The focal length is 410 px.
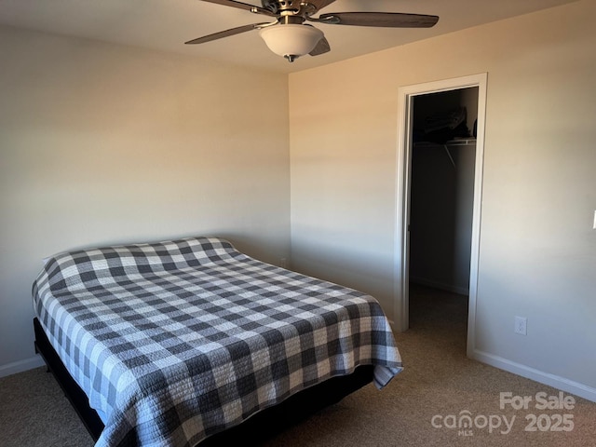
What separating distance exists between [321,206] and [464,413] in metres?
2.16

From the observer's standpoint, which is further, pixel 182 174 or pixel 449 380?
pixel 182 174

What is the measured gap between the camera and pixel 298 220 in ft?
13.9

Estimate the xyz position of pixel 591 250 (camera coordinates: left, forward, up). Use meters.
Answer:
(-1.69, 2.37, -0.15)

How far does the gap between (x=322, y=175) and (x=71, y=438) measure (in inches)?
108

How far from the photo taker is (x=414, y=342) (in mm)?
3254

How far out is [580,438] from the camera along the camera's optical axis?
83.6 inches

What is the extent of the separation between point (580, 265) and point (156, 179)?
2.99 metres

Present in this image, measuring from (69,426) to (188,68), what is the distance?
2665 millimetres

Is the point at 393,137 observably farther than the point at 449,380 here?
Yes

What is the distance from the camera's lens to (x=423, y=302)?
415cm

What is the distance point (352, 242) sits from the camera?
372cm

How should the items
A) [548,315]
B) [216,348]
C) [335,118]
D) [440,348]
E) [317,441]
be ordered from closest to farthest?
[216,348] < [317,441] < [548,315] < [440,348] < [335,118]

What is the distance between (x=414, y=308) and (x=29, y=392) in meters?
3.15

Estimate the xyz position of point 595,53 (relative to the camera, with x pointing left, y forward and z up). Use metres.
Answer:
(-1.63, 2.26, 0.93)

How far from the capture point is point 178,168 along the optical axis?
3424 millimetres

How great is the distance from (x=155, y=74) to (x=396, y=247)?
234 centimetres

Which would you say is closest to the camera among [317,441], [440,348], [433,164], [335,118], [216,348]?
[216,348]

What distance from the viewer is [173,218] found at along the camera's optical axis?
3.44 m

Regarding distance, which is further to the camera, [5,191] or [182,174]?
[182,174]

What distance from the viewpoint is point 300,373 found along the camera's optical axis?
6.48 ft

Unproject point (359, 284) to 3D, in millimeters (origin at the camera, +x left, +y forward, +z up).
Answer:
(-558, 3713, -549)

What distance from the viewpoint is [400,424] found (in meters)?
2.26
